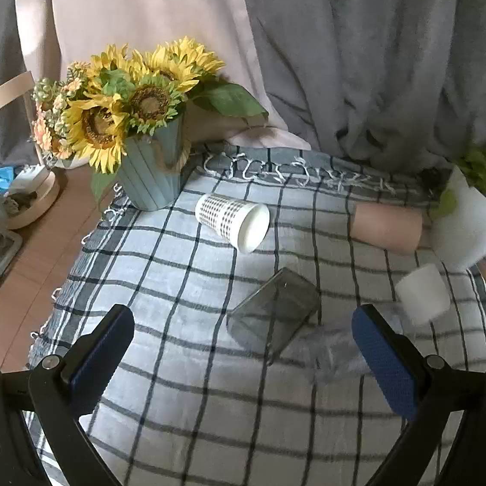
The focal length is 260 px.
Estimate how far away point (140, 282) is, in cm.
33.9
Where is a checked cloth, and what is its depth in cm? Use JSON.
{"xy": [194, 416], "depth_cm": 22.5}
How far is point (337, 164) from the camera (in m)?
0.475
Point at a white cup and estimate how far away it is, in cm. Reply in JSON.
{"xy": [241, 221], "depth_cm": 33.2}
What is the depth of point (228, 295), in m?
0.331
